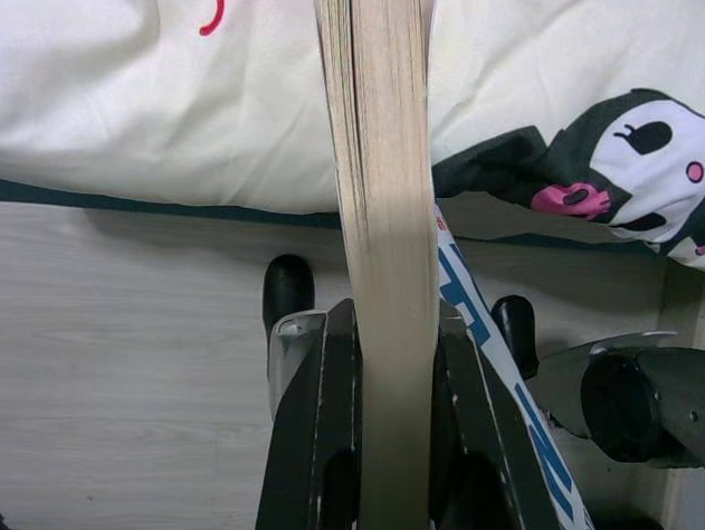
- pixel (x=584, y=16) distance from pixel (x=216, y=328) (inches): 24.1
- estimated 3D distance, pixel (x=210, y=112) to pixel (x=6, y=66) (inches): 3.7
- pixel (x=584, y=16) or pixel (x=216, y=328) in front: pixel (x=584, y=16)
- depth diff pixel (x=24, y=249) - pixel (x=467, y=455) (inches): 22.6
